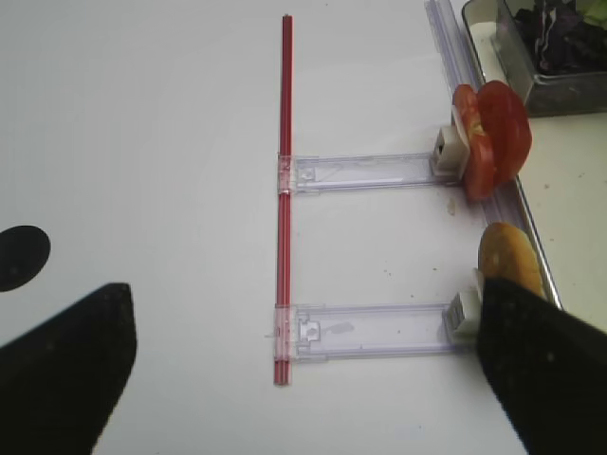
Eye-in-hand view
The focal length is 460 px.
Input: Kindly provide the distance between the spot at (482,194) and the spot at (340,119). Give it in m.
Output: 0.150 meters or so.
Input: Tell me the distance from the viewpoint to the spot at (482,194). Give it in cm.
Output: It's roughly 34.7 centimeters from the lens.
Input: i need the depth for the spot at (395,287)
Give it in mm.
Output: That's 341 millimeters.
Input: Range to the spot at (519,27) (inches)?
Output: 16.8 inches.
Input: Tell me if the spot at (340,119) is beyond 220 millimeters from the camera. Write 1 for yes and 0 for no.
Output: 1
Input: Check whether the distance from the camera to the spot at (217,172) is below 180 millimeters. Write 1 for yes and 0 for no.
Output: 0
